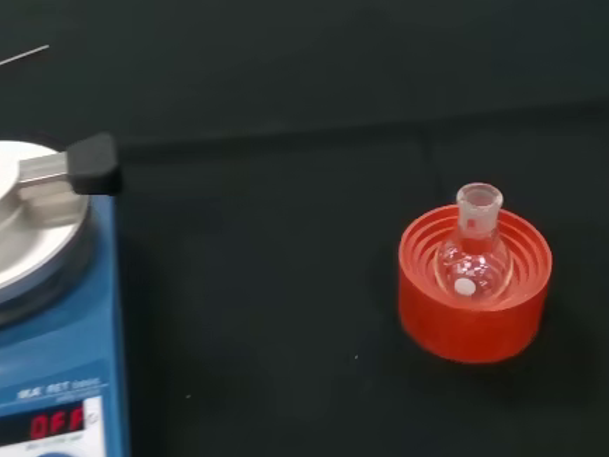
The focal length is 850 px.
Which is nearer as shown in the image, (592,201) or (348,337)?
(348,337)

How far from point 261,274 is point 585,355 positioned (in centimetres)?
21.9

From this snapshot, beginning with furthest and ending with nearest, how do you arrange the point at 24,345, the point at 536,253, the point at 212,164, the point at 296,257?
1. the point at 212,164
2. the point at 296,257
3. the point at 536,253
4. the point at 24,345

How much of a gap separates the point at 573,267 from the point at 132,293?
0.996ft

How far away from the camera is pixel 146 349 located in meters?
0.557

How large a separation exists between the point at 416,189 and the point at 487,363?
0.167 meters

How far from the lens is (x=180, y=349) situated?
0.556 meters

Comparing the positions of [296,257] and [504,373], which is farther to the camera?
[296,257]

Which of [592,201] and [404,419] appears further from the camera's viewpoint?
[592,201]

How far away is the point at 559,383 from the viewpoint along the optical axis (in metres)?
0.525

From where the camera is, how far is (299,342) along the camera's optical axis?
55.5 centimetres

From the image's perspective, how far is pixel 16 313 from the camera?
0.506m

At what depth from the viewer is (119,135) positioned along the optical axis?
722 mm

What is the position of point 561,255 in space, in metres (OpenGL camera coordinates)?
(0.180, -0.019, -0.600)

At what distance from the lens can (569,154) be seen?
677 millimetres

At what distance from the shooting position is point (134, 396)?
53.2 cm

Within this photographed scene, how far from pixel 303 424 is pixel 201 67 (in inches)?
15.59

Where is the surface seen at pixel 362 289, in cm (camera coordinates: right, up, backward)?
(4.0, -4.2, -58.6)

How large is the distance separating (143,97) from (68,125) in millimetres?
70

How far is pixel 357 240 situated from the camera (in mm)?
620

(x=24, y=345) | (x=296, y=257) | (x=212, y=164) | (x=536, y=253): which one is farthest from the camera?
(x=212, y=164)

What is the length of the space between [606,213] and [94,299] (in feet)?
1.204

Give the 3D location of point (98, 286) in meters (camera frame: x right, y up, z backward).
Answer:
(-0.125, -0.035, -0.527)
